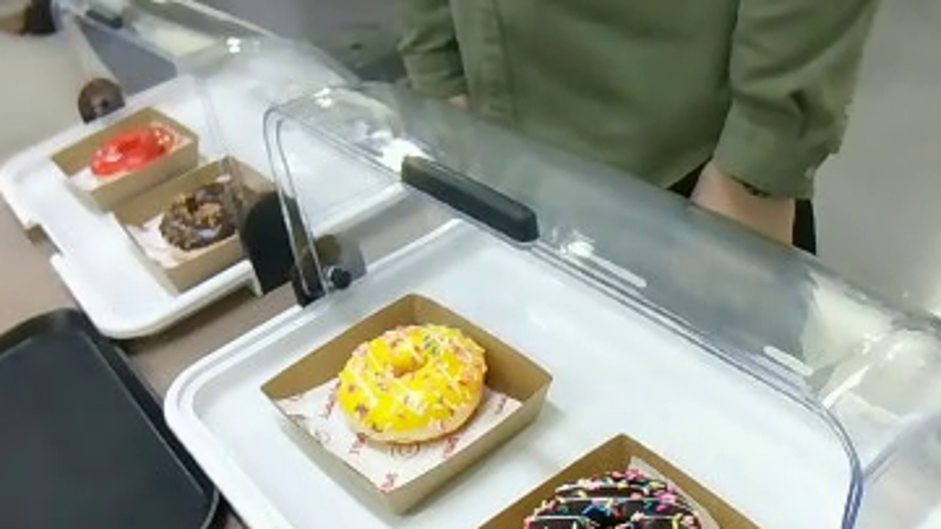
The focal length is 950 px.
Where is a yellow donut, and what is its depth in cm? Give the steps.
Location: (410, 381)
Edges: (340, 384), (483, 384)
Apparent span = 483 - 340 = 143 px
Physical span: about 9.0 cm
Distance from the camera = focal length * physical span / apparent span = 950 * 9.0 / 143 = 59.8 cm
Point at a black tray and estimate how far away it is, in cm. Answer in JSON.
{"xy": [16, 491], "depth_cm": 60.8}
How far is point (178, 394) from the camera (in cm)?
61.6
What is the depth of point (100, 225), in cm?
87.1
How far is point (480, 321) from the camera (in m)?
0.66
